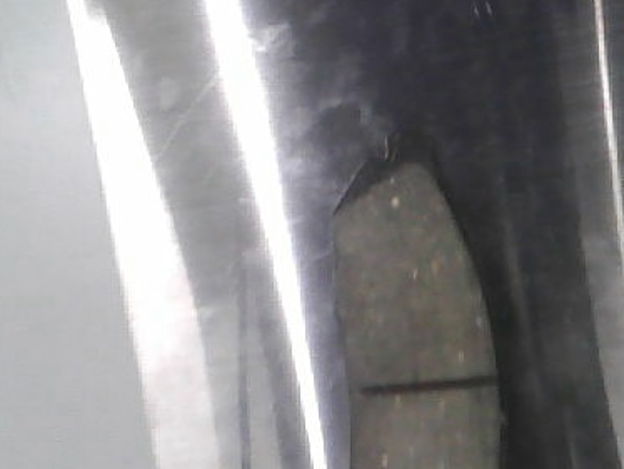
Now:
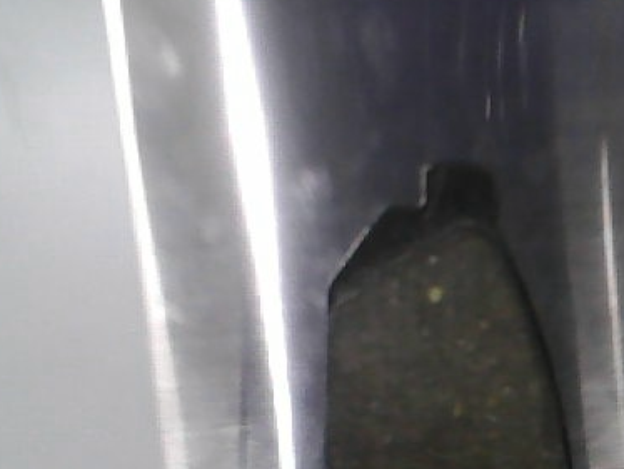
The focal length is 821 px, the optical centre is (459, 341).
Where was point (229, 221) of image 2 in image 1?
[184, 87]
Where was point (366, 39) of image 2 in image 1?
out of view
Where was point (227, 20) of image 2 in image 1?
out of view
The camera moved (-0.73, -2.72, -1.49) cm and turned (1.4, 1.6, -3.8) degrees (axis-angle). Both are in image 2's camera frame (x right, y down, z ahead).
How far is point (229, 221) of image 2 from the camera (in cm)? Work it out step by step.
Same point in image 1: (184, 87)
Lens distortion: small
Without the rotation = (184, 87) rotated by (-1.4, -1.6, 3.8) degrees = (177, 88)
Shift in y = 88 - 221 = -133 px
Pixels from centre = 88 - 341 = -253 px
Depth = (focal length × move down - pixels from centre × move ahead) / shift = (821 × (-2.72) - (-253) × (-1.49)) / (-133) = (-2233.12 - 376.97) / (-133) = -2610.09 / (-133) = 19.6 cm
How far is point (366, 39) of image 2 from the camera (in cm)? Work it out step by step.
Same point in image 1: out of view, so can't triangulate
Estimated depth ≈ 19.9 cm
